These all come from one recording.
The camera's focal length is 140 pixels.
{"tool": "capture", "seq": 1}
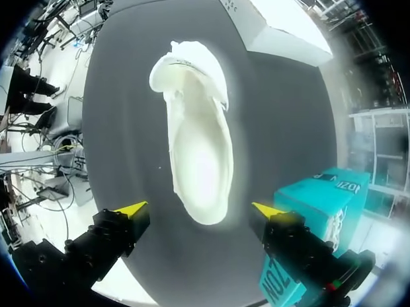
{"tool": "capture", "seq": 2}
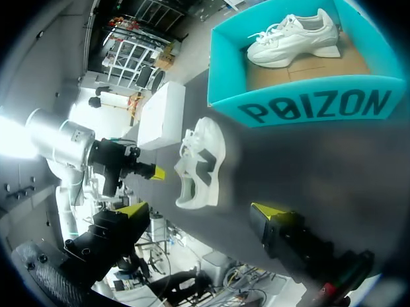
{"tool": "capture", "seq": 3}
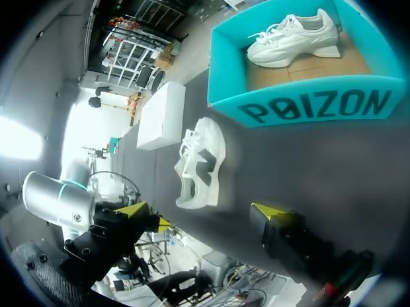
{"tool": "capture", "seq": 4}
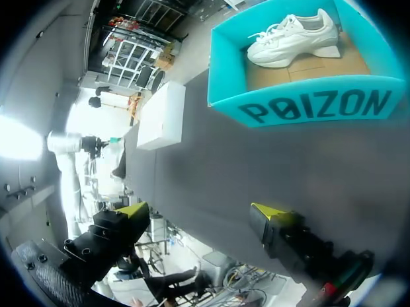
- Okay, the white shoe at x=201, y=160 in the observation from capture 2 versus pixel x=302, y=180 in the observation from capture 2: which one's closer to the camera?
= pixel x=302, y=180 in the observation from capture 2
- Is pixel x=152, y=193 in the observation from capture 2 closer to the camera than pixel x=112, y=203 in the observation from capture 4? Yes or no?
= Yes.
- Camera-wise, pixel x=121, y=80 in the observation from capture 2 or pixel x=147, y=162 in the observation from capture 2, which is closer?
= pixel x=147, y=162 in the observation from capture 2
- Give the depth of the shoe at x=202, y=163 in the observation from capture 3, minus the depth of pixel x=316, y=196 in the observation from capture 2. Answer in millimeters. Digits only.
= 174
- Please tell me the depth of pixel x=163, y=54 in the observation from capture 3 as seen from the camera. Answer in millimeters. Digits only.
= 2615
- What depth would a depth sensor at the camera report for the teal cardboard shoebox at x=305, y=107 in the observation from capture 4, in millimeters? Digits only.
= 188
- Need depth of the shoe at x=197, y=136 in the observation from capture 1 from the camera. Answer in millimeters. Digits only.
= 160
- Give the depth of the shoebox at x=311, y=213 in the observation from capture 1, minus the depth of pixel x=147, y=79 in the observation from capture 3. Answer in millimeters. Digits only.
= -1557
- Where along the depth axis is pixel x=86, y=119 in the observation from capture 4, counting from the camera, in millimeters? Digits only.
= 3236
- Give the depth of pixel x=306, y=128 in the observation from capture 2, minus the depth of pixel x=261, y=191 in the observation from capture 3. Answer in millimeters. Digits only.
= -71
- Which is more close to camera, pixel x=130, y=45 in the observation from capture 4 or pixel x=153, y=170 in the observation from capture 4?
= pixel x=153, y=170 in the observation from capture 4
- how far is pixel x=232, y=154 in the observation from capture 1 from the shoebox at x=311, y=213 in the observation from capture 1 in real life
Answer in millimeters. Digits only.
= 183
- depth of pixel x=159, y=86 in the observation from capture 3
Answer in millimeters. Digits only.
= 1602
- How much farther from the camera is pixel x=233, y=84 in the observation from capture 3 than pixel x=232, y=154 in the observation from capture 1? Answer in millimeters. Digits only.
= 66
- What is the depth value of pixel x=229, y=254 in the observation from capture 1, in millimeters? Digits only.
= 272
